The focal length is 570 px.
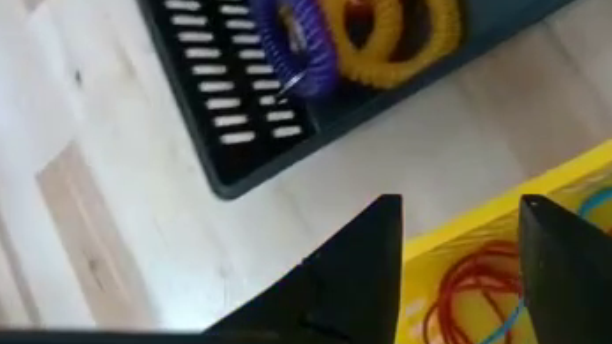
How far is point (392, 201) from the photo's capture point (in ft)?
0.33

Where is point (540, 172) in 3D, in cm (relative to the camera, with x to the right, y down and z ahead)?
(8.1, 0.0, 18.9)

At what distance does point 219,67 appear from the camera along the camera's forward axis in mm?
215

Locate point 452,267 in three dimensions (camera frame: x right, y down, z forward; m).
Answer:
(0.052, 0.034, 0.202)

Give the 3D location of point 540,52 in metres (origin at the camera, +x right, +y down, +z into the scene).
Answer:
(0.081, -0.041, 0.185)

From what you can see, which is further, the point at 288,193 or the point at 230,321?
the point at 288,193

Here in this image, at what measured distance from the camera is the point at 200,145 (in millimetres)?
196

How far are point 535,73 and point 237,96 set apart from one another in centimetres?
10.7

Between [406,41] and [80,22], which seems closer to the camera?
[406,41]

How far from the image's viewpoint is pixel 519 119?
191mm

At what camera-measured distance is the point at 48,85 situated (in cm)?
32.2

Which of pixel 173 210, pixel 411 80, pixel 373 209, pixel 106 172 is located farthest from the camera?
pixel 106 172

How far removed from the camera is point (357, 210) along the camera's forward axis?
0.751ft

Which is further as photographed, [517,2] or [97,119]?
[97,119]

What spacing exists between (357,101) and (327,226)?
53mm

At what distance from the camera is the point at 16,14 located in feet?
1.09

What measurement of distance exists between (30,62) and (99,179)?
0.261ft

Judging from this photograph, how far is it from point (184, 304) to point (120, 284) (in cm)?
4.0

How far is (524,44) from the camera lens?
0.618 feet

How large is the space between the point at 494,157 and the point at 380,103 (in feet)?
0.20

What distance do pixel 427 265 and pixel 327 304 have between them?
0.471ft

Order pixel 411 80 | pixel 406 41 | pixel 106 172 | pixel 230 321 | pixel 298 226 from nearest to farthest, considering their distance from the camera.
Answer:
pixel 230 321
pixel 411 80
pixel 406 41
pixel 298 226
pixel 106 172

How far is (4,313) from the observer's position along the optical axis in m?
0.35
